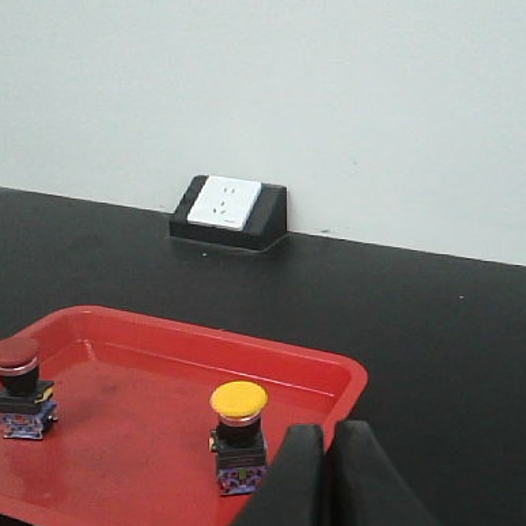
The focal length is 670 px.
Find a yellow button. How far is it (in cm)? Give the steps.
Location: (238, 400)
Opposite edges: (211, 399), (267, 399)
Size in pixels = 267 - 211 = 56 px
Real size ~ 3.8 cm
Depth = focal length * real size / size in pixels = 670 * 3.8 / 56 = 45.5 cm
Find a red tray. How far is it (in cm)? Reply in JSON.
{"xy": [120, 476], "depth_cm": 50.1}
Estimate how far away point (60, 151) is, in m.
1.09
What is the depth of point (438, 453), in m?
0.54
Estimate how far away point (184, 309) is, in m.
0.76
